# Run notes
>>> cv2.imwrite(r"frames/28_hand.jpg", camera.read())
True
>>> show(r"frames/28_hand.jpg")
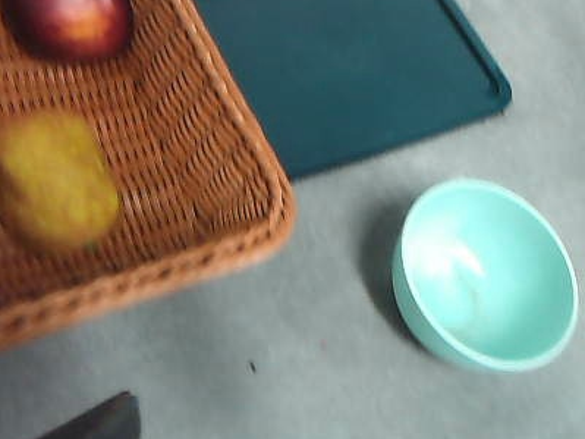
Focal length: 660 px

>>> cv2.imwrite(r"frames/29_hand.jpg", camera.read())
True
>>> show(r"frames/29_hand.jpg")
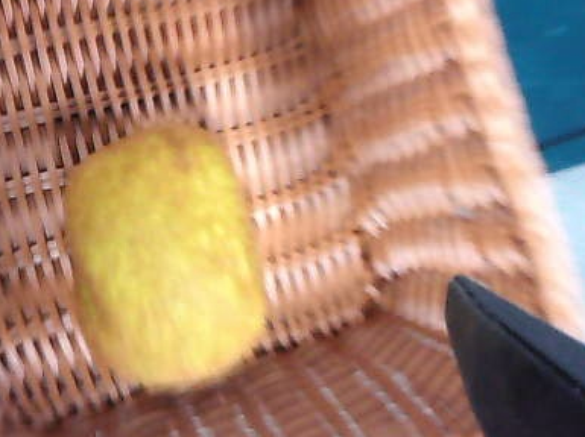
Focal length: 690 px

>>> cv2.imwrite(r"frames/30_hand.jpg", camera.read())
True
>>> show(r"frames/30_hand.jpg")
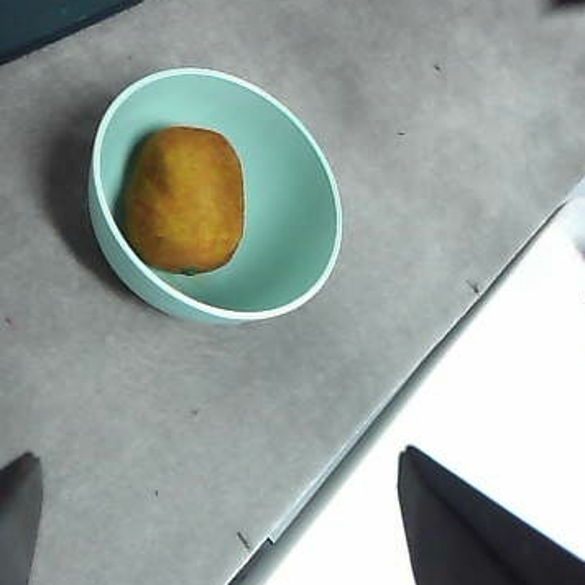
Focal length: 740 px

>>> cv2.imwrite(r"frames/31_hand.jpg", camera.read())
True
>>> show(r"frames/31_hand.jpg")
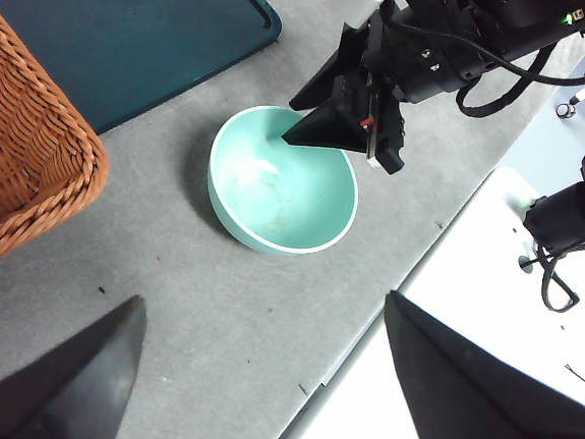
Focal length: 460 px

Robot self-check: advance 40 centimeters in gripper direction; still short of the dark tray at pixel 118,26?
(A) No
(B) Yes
A
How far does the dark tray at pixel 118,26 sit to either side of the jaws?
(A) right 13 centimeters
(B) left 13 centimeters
B
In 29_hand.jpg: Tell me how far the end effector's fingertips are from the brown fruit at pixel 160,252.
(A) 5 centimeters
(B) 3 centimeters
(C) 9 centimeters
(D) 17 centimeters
A
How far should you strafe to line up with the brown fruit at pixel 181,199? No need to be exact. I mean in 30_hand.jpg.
left 2 centimeters
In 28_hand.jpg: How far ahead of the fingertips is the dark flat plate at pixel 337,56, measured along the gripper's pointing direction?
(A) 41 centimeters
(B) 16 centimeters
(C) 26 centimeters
A
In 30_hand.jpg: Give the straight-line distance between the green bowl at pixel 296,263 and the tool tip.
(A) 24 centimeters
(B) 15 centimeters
A
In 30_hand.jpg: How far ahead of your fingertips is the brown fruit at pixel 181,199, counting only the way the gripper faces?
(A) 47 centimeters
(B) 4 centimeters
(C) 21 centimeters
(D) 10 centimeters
C
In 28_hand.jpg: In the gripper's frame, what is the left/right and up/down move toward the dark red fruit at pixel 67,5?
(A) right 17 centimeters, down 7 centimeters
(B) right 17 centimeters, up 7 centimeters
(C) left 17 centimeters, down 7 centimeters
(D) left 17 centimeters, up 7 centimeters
D
